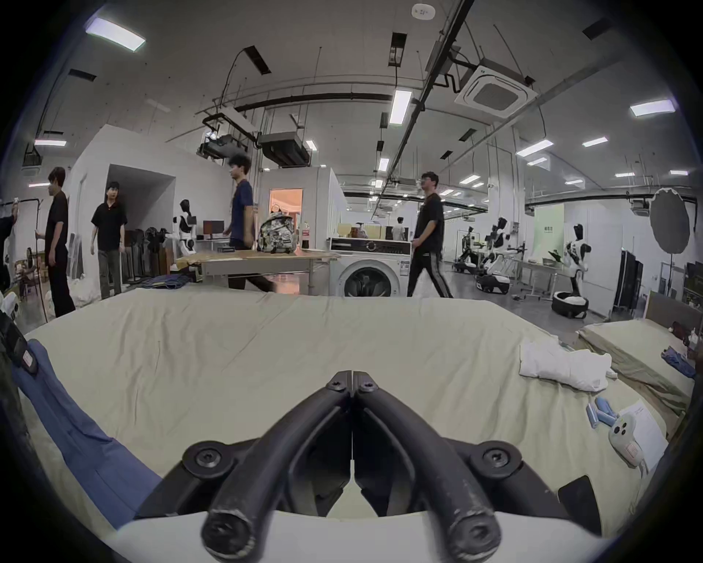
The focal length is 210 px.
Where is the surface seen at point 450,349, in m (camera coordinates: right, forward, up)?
(0.270, 0.510, -0.185)

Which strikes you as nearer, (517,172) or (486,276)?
(486,276)

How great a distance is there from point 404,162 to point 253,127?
6.414 metres

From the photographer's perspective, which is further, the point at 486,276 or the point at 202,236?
the point at 202,236

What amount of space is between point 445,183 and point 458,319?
8.665 metres

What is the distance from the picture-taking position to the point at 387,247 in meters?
1.454

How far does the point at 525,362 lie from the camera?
0.377 metres

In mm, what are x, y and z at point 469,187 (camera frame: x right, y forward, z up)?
(4722, 6959, 3753)

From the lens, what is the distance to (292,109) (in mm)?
5020

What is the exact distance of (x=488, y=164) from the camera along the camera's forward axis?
5.267 meters

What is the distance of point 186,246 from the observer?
9.892 ft

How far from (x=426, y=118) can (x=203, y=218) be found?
757.9 cm

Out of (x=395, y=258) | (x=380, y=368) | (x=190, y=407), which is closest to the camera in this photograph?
(x=190, y=407)

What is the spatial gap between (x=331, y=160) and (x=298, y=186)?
9.259 ft

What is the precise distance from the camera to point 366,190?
313.60 inches

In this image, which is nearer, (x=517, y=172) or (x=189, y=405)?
(x=189, y=405)

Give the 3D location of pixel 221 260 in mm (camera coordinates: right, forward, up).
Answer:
(-699, 976, 113)

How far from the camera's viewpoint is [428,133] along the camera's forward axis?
247.48 inches

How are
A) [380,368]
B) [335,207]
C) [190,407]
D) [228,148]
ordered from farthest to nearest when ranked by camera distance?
[335,207] > [228,148] > [380,368] > [190,407]

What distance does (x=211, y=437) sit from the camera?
210mm

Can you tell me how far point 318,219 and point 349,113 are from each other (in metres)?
3.896

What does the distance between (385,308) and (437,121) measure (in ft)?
25.393

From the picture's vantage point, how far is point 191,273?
1.101 meters
